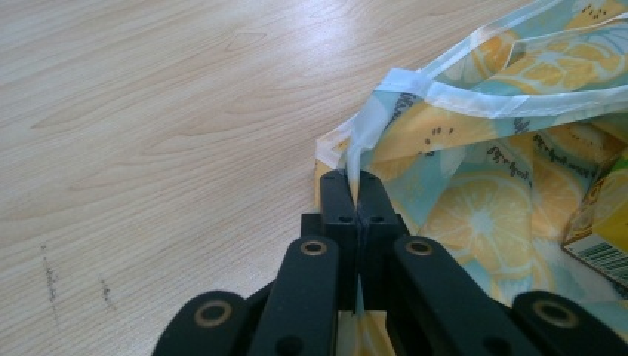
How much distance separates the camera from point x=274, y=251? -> 15.5 centimetres.
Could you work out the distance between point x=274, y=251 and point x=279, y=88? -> 10.6 centimetres.
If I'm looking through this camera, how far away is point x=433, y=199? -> 16.0 centimetres.
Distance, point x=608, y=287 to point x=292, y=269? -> 14.7 centimetres.
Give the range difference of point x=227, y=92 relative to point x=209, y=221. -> 4.2 centimetres.
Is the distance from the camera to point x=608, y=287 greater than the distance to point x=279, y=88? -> No.
